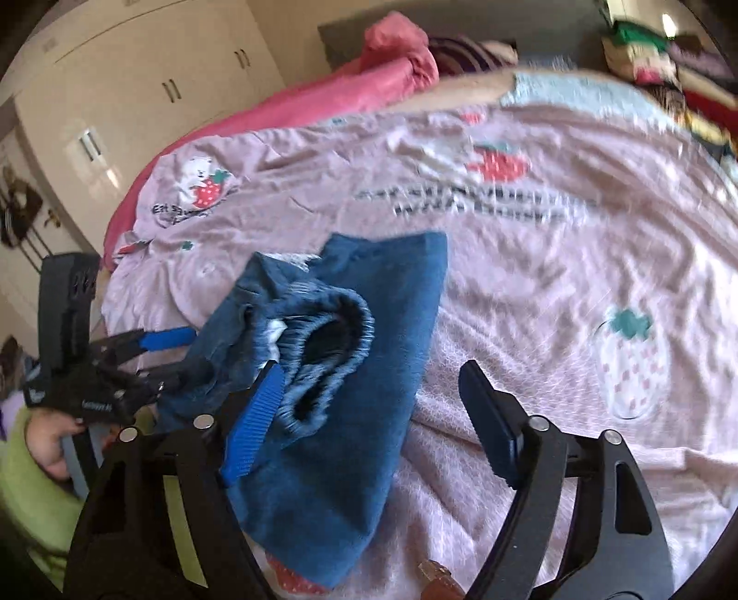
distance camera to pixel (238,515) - 12 cm
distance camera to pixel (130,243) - 46 cm
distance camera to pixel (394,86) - 75 cm
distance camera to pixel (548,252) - 19 cm
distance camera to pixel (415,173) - 32 cm
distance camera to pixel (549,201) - 23 cm
